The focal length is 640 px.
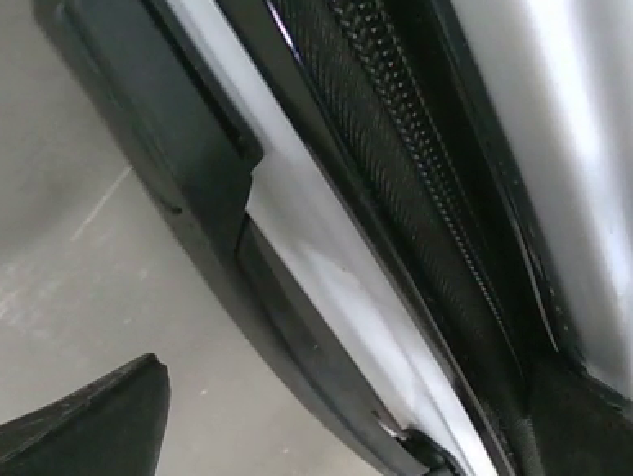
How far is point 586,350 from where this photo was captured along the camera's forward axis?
4.71 inches

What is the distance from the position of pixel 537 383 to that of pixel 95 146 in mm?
133

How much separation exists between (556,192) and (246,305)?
0.231 feet

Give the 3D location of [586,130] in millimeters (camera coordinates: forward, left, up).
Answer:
(85, -36, 15)

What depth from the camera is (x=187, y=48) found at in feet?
0.354

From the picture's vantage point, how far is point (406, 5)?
84 millimetres

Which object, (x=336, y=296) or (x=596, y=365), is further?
(x=336, y=296)

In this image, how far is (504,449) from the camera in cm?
14.8

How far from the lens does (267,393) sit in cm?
25.3

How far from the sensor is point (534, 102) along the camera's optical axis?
8.6 cm

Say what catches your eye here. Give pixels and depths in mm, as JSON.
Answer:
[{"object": "side handle", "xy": [152, 126], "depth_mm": 111}]

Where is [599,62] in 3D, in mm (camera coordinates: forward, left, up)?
(78, -35, 22)

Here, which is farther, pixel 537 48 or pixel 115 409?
pixel 115 409

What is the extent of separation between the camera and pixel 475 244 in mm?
109

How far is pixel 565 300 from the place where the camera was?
11.3 centimetres

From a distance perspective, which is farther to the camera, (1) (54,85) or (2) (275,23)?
(1) (54,85)

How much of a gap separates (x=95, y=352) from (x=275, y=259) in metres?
0.089

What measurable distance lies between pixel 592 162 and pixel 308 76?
4.1 cm
